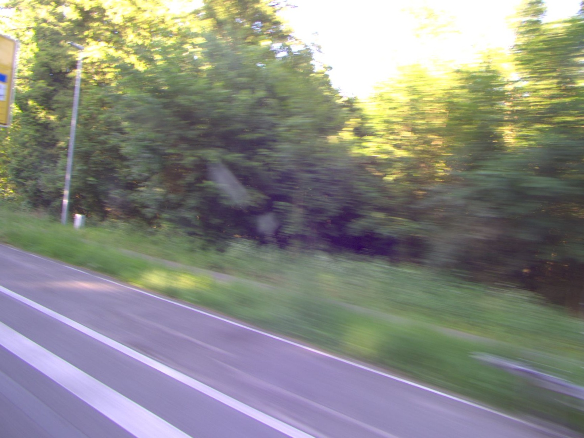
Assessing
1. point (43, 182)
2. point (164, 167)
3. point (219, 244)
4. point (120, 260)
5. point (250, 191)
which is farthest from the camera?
point (43, 182)

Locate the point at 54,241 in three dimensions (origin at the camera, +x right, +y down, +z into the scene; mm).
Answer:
(-6711, 625, 10514)

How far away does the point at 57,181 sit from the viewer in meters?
20.5

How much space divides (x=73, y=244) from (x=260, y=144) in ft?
22.2

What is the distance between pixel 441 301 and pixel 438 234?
274 cm

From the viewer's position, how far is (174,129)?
1245cm

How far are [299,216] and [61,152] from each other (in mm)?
14401

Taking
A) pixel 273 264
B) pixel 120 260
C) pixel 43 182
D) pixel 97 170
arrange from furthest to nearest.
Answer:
pixel 43 182
pixel 97 170
pixel 273 264
pixel 120 260

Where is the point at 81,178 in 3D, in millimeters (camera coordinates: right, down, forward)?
(-10419, -1919, 18433)

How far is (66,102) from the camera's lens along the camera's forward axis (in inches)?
824

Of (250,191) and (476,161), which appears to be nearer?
(476,161)

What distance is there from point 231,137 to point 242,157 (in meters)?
0.97

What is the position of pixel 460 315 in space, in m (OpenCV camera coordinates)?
(3.75, 2.07, 7.79)

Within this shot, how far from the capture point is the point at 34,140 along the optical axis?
71.1 ft

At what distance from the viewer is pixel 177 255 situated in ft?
41.0

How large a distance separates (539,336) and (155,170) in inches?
463

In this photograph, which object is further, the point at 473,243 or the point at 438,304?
the point at 473,243

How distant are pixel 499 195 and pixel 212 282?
6907 mm

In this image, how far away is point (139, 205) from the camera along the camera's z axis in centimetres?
1900

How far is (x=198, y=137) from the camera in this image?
13.5 metres

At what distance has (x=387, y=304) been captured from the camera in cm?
838

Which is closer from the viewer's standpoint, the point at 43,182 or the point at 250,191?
the point at 250,191

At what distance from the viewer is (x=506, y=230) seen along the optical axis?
8.72 metres
